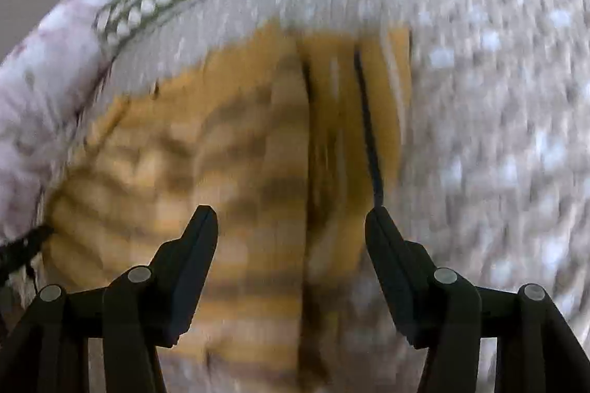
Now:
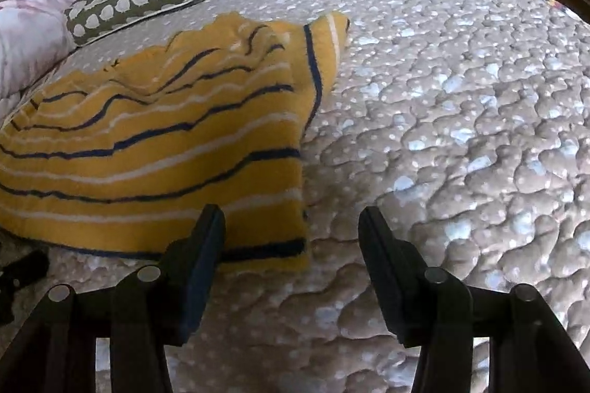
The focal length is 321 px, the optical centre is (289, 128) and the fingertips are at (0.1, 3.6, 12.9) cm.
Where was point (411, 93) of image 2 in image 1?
[502, 179]
